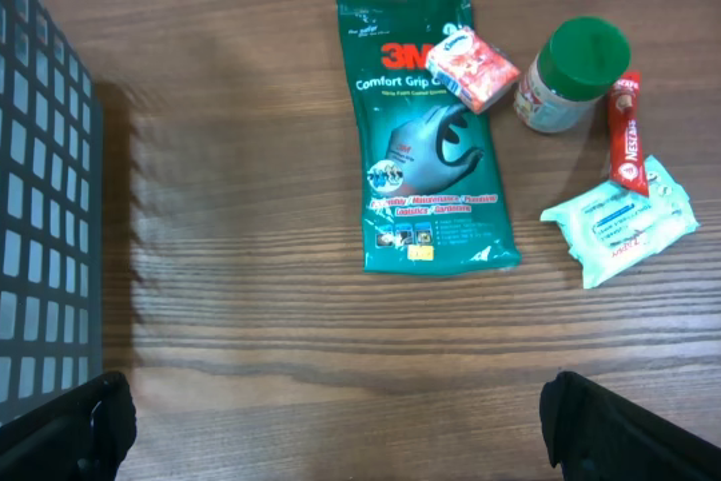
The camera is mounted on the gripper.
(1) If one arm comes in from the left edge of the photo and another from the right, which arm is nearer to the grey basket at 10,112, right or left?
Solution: Left.
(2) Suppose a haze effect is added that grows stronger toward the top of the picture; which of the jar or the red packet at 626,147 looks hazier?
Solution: The jar.
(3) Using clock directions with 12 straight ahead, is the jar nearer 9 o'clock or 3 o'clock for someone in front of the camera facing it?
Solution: 9 o'clock.
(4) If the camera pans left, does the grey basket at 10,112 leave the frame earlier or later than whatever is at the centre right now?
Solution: Later.
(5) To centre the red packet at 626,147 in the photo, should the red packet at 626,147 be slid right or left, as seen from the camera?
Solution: Left.
